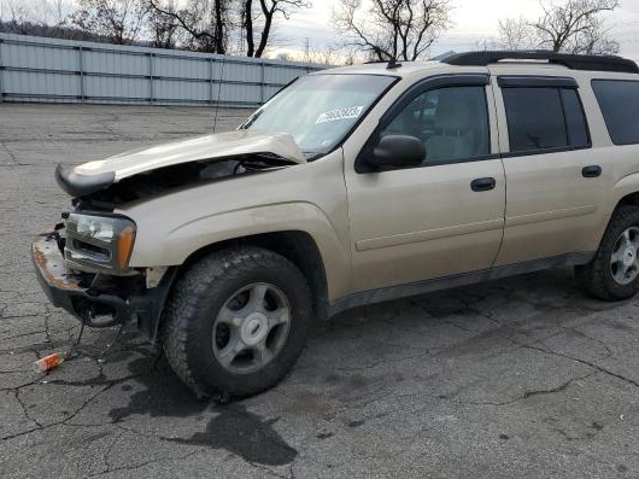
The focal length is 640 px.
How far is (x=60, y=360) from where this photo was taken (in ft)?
12.8

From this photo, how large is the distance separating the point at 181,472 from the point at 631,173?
414 centimetres

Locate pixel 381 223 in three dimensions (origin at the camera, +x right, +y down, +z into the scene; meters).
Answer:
(0.37, -0.09, 3.82)

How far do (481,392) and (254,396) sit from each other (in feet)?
4.32

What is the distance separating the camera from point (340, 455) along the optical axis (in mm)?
3019

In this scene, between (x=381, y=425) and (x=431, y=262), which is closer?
(x=381, y=425)

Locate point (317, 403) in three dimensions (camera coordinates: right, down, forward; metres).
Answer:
(-0.01, 0.91, 3.52)

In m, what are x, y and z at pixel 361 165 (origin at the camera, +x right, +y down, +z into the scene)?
(0.25, -0.43, 3.76)

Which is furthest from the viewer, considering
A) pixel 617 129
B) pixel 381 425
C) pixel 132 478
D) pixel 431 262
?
pixel 617 129

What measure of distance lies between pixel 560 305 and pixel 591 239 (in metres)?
0.65

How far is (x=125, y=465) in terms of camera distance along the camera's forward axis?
2.90m

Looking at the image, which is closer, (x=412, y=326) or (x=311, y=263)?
(x=311, y=263)

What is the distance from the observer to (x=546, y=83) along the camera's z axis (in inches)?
186

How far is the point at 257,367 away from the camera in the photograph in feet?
11.6

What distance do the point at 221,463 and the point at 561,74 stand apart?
3.81 m

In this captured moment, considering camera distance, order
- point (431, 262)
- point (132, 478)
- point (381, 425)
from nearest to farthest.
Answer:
point (132, 478), point (381, 425), point (431, 262)

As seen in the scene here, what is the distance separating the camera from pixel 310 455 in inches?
119

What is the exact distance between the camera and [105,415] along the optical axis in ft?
10.9

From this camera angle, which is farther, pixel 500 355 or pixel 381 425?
pixel 500 355

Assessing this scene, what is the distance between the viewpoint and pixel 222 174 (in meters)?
3.48

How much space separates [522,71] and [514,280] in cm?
210

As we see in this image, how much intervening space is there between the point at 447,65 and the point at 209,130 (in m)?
15.7

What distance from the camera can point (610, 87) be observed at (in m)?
5.16
